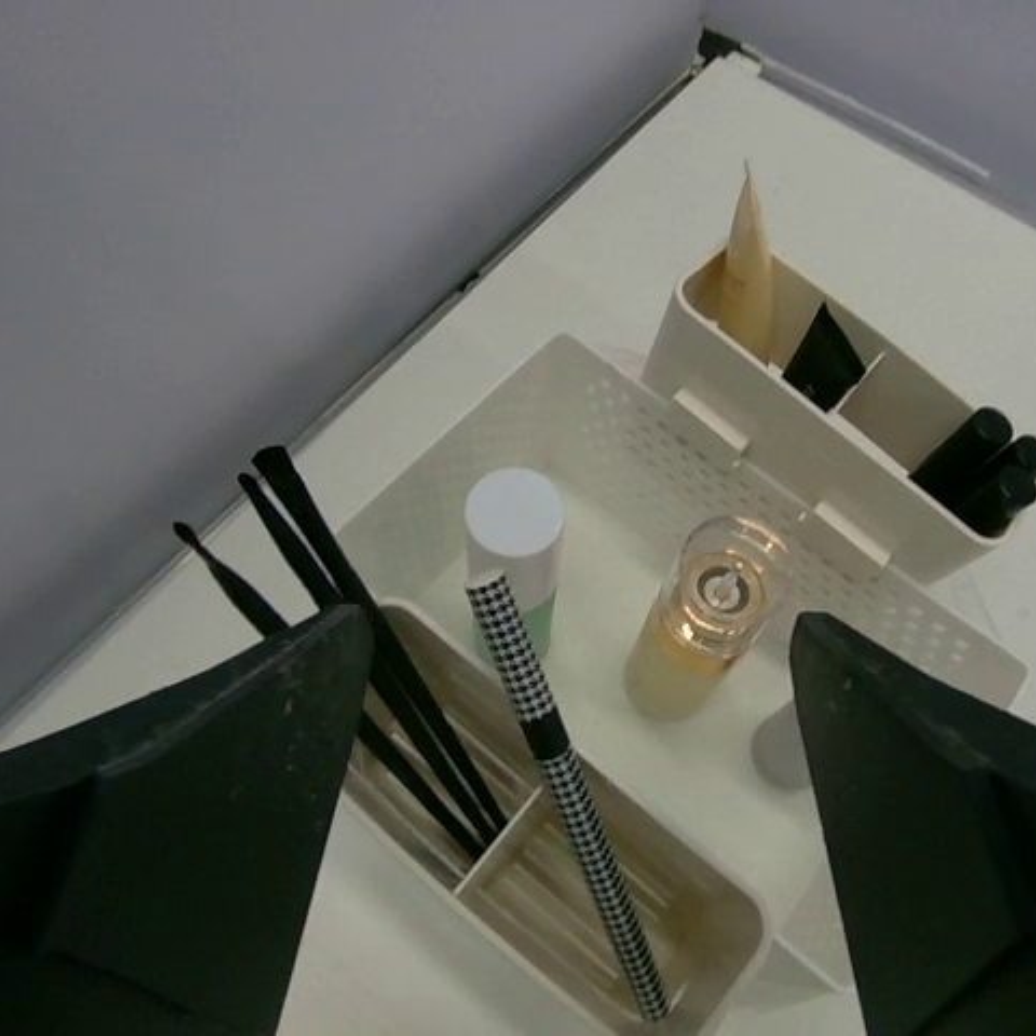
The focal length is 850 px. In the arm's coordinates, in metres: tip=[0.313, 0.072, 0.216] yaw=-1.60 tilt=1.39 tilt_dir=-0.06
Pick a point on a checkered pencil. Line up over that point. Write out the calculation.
Checkered pencil: pixel (493, 603)
Where the gripper would land: (557, 709)
Gap right in the picture ≈ -0.016 m
Gap up in the picture ≈ 0.017 m
Picture right, in the arm's axes = (cos(yaw), sin(yaw)) = (cos(-1.60), sin(-1.60)) = (-0.029, -1.000)
Picture up, in the arm's axes = (-sin(yaw), cos(yaw)) = (1.000, -0.029)
Move = gap right × picture right + gap up × picture up = -0.016 × (-0.029, -1.000) + 0.017 × (1.000, -0.029) = (0.017, 0.016) m
Target = tip + move = (0.313, 0.072) + (0.017, 0.016) = (0.330, 0.088) m
Length of the move = √(0.017² + 0.016²) = 0.023 m
Lined up before the move (within 0.02 m)? 0.023 ≥ 0.02, so no
